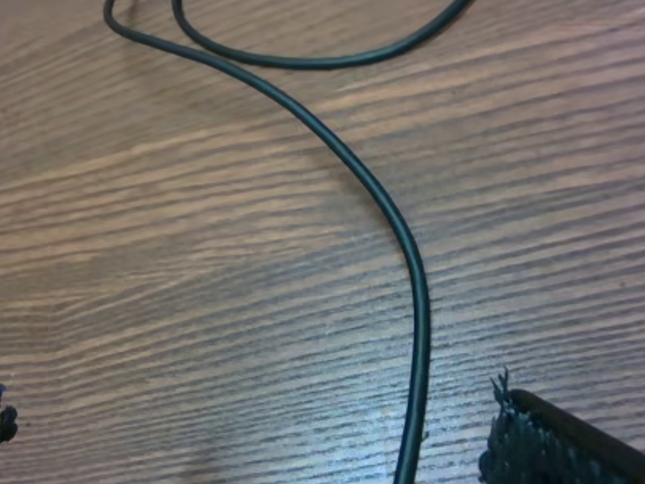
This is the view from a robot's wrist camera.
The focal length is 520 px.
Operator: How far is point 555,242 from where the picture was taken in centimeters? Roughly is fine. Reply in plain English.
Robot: Depth: 17 cm.
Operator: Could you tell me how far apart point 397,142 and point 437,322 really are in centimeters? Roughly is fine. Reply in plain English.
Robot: Close to 7 cm.
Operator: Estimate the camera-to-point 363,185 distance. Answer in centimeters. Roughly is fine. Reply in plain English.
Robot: Close to 19 cm.
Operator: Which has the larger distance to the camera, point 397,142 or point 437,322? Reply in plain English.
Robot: My answer is point 397,142.
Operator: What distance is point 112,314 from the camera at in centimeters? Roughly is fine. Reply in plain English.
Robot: It's roughly 18 cm from the lens.
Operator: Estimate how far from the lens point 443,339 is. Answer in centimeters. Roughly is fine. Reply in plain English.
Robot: Around 16 cm.
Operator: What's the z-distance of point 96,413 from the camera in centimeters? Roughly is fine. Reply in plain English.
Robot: That's 17 cm.
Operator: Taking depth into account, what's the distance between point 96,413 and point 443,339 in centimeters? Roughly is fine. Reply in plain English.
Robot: My estimate is 11 cm.
